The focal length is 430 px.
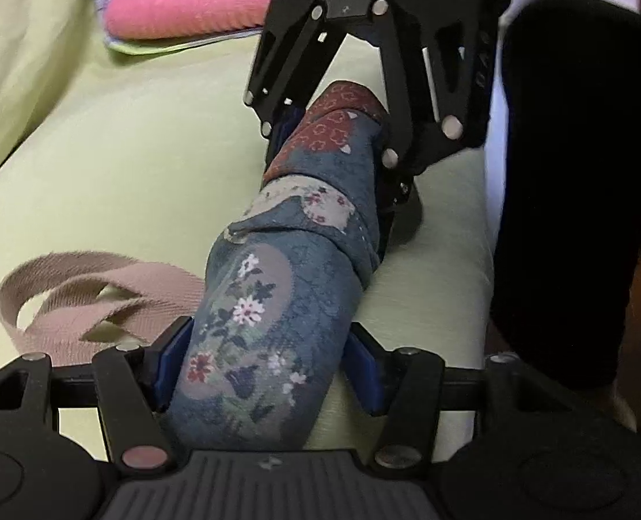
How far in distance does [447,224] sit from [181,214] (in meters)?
0.181

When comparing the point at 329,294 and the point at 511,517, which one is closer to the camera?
the point at 511,517

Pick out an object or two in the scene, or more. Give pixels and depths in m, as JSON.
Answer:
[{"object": "green sofa seat", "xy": [112, 178], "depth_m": 0.357}, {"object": "shopping bag", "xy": [273, 310], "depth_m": 0.122}]

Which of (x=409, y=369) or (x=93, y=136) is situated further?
(x=93, y=136)

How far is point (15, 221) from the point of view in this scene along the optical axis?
348mm

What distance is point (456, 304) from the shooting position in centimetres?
21.0

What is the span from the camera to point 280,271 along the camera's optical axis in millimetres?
131

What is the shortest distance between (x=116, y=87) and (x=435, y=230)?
1.675ft

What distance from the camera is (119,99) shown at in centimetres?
49.4

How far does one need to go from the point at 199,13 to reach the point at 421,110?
52.1 centimetres

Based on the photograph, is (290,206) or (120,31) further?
(120,31)

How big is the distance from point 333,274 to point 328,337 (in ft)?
0.069

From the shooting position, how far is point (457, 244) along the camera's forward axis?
0.767ft

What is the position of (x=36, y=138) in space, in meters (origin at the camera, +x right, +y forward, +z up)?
(-0.386, 0.485, 0.165)

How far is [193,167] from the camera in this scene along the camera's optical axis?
338mm

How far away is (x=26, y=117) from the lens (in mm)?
486

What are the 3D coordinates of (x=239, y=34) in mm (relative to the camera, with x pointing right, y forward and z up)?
(-111, 561, 326)

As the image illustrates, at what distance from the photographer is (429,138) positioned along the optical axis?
162 millimetres
